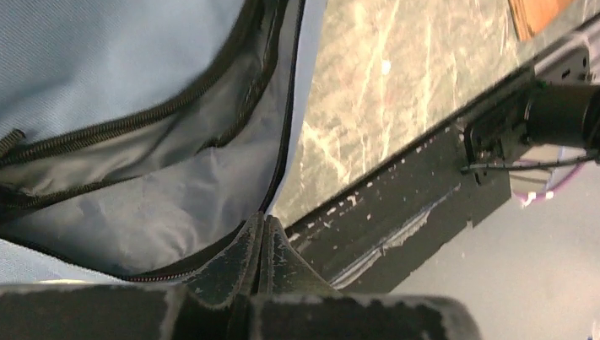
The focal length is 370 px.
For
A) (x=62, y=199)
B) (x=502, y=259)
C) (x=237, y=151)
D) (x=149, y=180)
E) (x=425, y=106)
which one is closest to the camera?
(x=62, y=199)

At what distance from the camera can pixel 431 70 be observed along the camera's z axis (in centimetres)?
33.1

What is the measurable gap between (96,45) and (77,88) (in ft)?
0.077

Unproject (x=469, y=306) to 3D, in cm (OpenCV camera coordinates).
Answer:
(19.8, 16.0, 43.0)

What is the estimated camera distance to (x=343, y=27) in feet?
0.917

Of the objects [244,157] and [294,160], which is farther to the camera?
[294,160]

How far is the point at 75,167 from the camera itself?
7.72 inches

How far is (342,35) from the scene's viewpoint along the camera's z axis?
0.280 meters

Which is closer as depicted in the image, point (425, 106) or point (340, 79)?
point (340, 79)

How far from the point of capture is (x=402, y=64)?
12.37 inches

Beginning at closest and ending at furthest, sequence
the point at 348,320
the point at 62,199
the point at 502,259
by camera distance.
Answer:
the point at 348,320 < the point at 62,199 < the point at 502,259

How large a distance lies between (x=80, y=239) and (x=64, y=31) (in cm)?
11.5

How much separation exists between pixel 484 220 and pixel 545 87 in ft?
0.493

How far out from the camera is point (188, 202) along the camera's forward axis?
0.236 meters

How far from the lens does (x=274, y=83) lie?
0.819ft

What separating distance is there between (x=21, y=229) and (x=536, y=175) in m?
0.493

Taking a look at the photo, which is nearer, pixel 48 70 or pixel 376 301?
pixel 376 301

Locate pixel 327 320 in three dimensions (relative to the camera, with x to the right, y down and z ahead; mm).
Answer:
(2, 13, 32)

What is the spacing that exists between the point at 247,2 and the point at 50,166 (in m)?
0.148

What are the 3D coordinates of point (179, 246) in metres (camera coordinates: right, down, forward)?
(-0.081, 0.051, 0.238)

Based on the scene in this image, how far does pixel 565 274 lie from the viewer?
534mm

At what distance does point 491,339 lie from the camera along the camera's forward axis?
1.541 ft

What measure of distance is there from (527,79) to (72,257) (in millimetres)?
445
